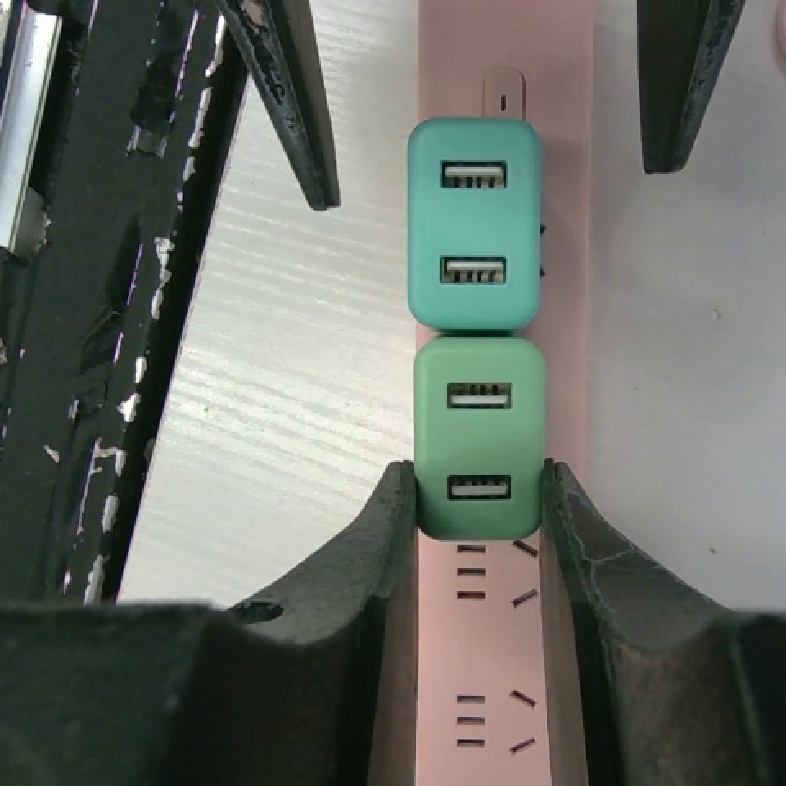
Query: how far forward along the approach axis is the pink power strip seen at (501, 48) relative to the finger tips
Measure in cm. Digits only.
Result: 9.5
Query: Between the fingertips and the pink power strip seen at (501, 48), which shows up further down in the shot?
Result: the fingertips
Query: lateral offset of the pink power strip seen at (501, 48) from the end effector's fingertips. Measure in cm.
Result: right 0.4
